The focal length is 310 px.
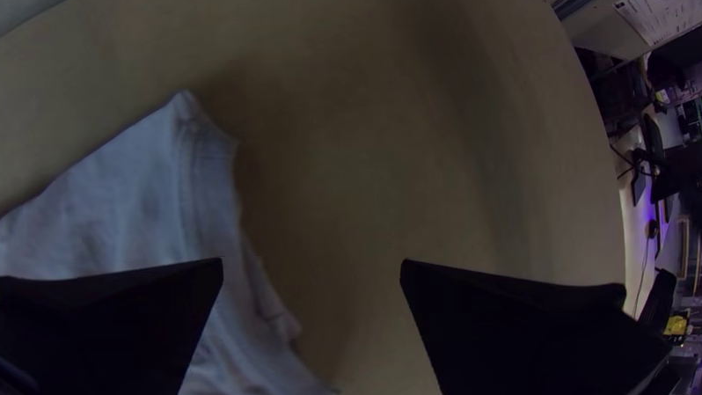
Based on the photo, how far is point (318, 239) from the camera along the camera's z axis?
21.0 centimetres

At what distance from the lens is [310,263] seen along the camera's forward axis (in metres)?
0.206

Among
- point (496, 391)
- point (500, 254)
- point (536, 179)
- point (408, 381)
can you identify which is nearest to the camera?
point (496, 391)

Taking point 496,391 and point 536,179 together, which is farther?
point 536,179

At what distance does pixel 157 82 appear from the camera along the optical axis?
18.2 centimetres

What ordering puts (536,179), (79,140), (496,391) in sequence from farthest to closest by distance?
(536,179) > (79,140) > (496,391)

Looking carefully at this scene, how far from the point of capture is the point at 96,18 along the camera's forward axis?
0.536ft

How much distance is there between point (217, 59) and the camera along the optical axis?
0.200 metres

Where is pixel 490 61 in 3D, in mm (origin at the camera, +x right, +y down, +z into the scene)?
(169, -156, 305)

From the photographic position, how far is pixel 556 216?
0.313 m

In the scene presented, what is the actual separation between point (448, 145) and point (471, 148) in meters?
0.030

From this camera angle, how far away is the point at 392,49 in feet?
0.840

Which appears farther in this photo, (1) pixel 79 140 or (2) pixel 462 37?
(2) pixel 462 37

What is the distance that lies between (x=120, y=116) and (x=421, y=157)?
240 mm

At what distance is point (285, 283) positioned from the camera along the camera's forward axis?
0.198 meters

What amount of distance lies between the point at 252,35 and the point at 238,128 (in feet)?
0.278

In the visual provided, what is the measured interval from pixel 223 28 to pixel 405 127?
6.80 inches

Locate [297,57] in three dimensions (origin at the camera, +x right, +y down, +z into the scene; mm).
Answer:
(-40, -112, 223)

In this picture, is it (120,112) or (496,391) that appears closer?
(496,391)

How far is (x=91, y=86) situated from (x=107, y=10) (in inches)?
3.43

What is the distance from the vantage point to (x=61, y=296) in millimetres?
35

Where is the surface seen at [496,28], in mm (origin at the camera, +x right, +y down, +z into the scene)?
(202, -219, 326)

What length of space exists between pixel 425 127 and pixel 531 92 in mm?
201
